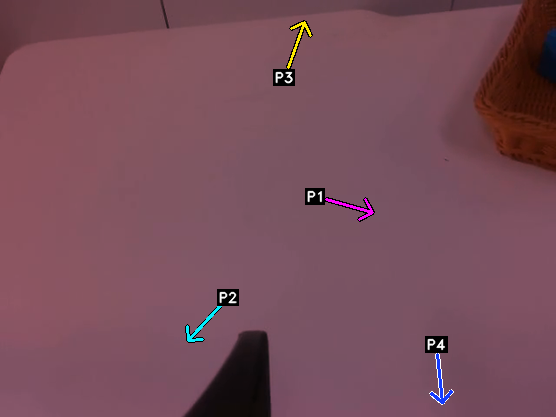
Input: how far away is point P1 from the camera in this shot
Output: about 513 mm
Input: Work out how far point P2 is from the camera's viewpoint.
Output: about 436 mm
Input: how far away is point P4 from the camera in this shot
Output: about 392 mm
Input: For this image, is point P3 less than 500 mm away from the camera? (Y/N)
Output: N
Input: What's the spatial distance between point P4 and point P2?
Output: about 201 mm
